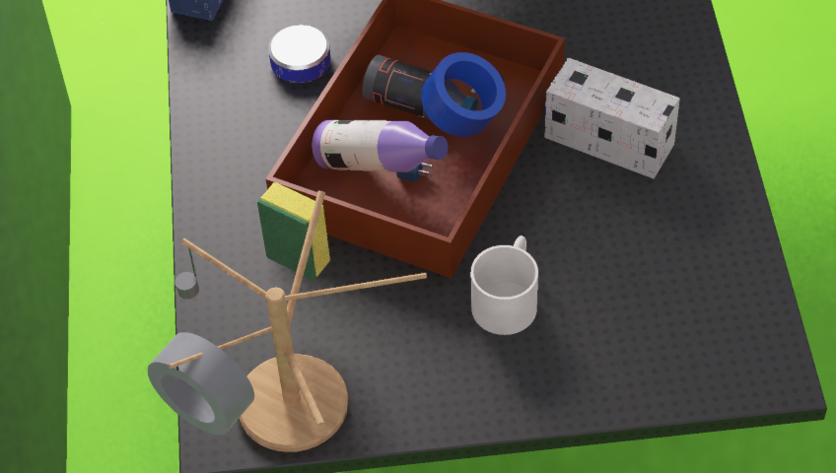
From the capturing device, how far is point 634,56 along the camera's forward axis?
256.9 centimetres

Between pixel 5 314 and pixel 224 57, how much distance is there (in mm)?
471

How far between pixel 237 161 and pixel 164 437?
0.663 metres

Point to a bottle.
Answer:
[375,146]

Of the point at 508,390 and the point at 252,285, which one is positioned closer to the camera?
the point at 252,285

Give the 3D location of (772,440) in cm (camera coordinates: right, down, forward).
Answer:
(56.3, 32.5, 291.7)

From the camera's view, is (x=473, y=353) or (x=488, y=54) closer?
(x=473, y=353)

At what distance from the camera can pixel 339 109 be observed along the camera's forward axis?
251.2cm

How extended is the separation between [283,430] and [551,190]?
0.501 meters

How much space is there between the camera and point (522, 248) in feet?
7.622

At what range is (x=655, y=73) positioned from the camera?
8.363 feet

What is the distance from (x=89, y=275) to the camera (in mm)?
3161

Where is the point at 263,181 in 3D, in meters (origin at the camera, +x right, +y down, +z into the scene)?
(-0.206, -0.073, 2.454)

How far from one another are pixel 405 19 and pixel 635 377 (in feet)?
2.162

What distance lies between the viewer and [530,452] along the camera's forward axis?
2.919 metres

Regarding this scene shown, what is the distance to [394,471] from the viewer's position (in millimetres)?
2906

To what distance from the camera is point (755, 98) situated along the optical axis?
11.016 ft

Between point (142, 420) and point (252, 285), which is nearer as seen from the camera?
point (252, 285)
